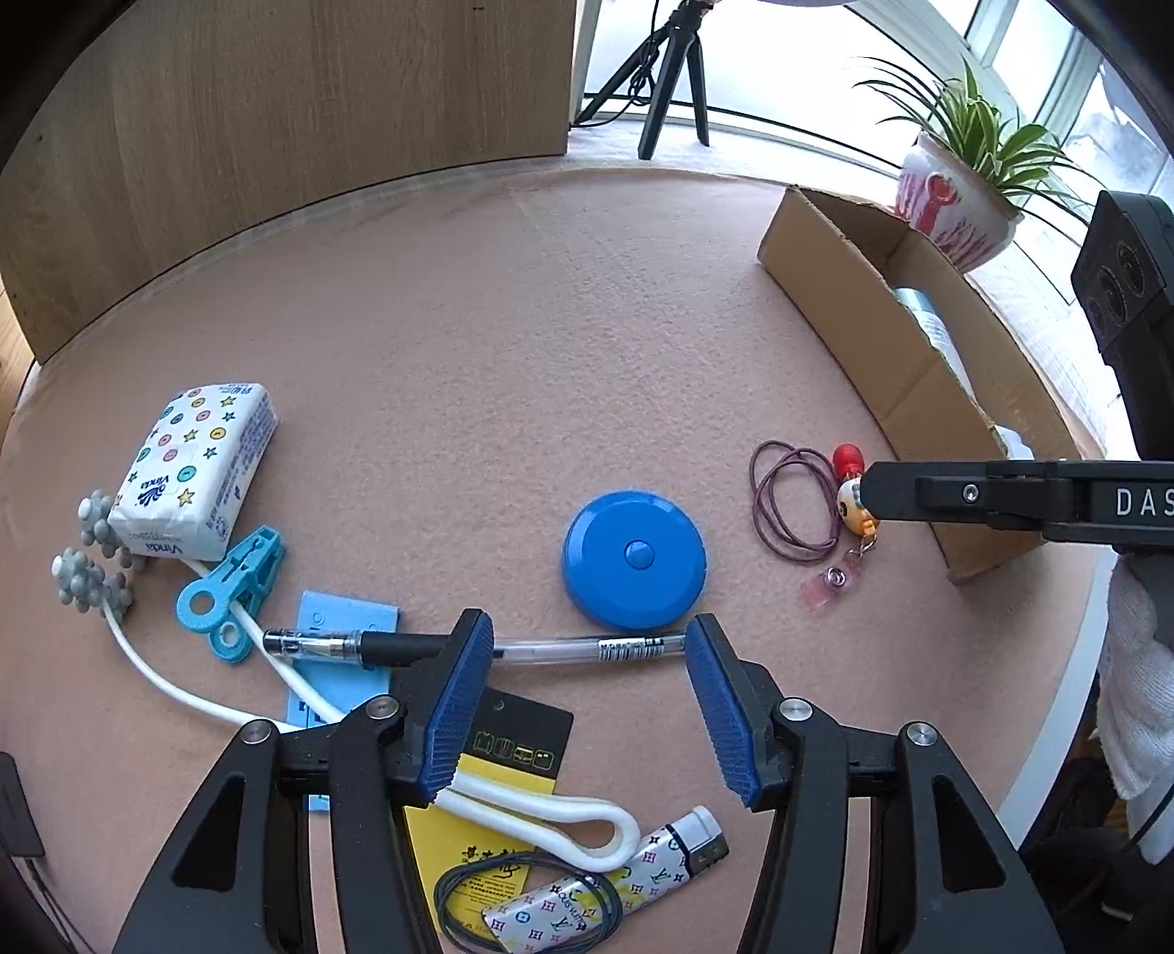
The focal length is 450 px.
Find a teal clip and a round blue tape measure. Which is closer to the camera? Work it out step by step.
Teal clip: pixel (246, 574), depth: about 11.9 cm
Round blue tape measure: pixel (633, 555), depth: about 14.8 cm
Compare the depths: 11.9 < 14.8
Closer: teal clip
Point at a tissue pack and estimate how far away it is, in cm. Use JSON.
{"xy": [218, 428], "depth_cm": 12.4}
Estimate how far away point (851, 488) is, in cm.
17.2
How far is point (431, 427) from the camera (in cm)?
17.4
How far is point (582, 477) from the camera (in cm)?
17.4
